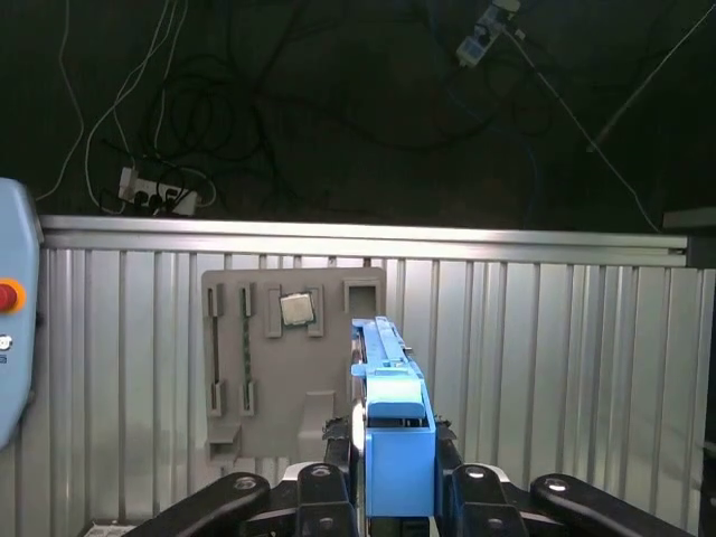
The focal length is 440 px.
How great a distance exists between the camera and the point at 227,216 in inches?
51.59

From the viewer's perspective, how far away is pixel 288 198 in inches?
51.58

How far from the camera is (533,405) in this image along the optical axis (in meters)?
0.522

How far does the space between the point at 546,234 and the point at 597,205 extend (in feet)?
3.252

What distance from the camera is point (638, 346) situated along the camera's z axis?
523mm

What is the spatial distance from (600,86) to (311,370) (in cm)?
131.6

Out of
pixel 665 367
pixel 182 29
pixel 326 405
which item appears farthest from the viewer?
pixel 182 29

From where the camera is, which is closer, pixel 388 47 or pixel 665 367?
pixel 665 367

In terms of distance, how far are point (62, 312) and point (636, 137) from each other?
1518mm

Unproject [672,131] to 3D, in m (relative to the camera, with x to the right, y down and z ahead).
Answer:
(0.960, -0.434, 1.332)

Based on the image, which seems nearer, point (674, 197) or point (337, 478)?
point (337, 478)

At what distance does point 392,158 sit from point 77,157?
0.936 meters

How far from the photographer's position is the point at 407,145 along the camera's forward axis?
4.301 ft

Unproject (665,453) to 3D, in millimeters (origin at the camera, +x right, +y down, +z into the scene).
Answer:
(372, 218, 530)

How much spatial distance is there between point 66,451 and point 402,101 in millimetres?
1165

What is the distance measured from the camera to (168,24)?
1275 mm

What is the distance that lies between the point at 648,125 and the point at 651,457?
3.841ft

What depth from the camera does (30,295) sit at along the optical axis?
1.519ft

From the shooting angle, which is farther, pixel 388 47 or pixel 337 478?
pixel 388 47

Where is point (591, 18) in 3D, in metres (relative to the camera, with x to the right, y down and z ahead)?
(0.699, -0.764, 1.309)

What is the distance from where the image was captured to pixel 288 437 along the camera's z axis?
0.510m

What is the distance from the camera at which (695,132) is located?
4.374ft

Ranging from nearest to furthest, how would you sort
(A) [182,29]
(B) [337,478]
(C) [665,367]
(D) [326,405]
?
(B) [337,478] < (D) [326,405] < (C) [665,367] < (A) [182,29]
